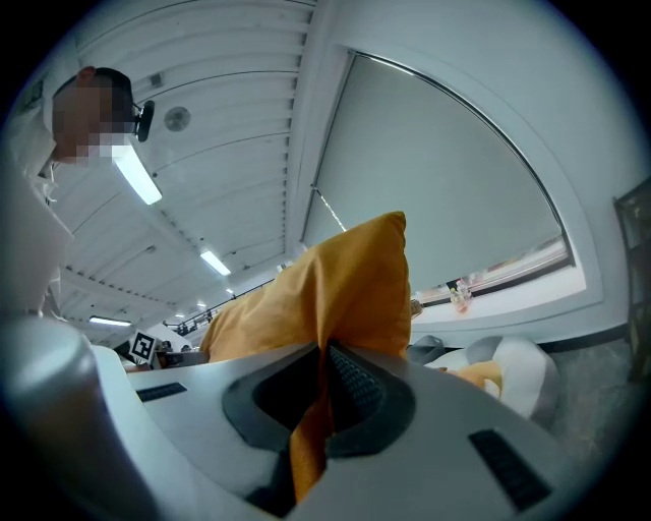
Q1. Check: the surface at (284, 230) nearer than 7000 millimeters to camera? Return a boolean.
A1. true

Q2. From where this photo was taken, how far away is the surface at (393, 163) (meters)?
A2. 1.059 meters

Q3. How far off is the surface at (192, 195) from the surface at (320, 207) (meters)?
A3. 1.871 meters

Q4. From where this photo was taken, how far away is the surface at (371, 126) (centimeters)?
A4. 103.1 centimeters

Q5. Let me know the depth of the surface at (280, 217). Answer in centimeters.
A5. 311.4 centimeters

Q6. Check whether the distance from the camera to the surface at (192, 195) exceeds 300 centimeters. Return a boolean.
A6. false

